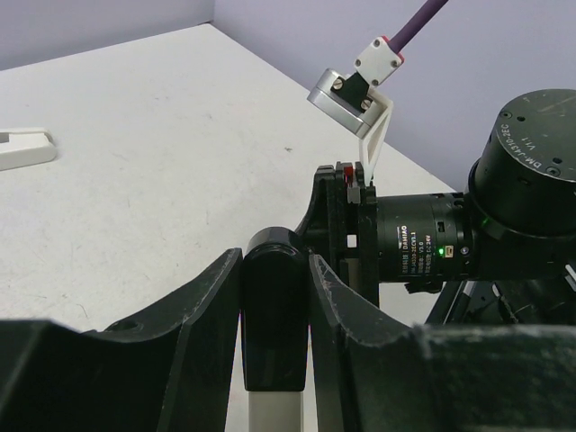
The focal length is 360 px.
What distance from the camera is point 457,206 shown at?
8.24 inches

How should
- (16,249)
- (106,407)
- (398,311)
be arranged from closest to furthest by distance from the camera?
(106,407) < (16,249) < (398,311)

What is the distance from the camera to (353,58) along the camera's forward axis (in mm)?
672

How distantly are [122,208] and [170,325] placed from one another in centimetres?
41.1

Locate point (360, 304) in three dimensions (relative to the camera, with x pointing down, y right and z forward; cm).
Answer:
(2.0, 1.8, 8.5)

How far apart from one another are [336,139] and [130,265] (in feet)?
1.357

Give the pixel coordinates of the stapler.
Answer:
(273, 315)

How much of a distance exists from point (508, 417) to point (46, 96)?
25.53 inches

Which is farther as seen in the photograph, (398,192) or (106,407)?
(398,192)

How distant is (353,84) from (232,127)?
1.382ft

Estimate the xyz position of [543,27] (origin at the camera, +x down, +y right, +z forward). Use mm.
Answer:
(-270, 360, 491)

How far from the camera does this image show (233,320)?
3.07 inches

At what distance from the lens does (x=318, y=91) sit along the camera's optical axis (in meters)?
0.206

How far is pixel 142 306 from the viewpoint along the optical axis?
1.215 ft

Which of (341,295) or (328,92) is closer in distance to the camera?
(341,295)

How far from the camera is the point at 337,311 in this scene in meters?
0.082

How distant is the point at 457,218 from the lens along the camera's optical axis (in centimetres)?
20.5

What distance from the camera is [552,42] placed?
49.4 cm
